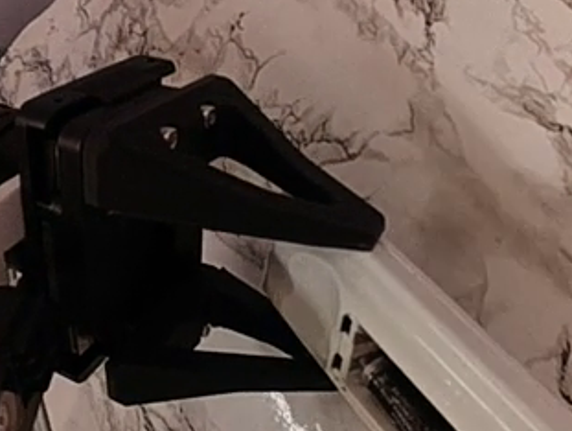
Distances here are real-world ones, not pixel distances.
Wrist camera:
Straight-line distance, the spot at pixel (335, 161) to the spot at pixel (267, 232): 5.1 inches.
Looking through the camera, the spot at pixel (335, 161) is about 11.5 inches away.
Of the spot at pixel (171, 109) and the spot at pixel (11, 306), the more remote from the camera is the spot at pixel (171, 109).
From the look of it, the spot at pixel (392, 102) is 11.3 inches from the camera.
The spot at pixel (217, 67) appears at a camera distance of 14.5 inches.
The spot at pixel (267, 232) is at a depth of 6.6 inches.
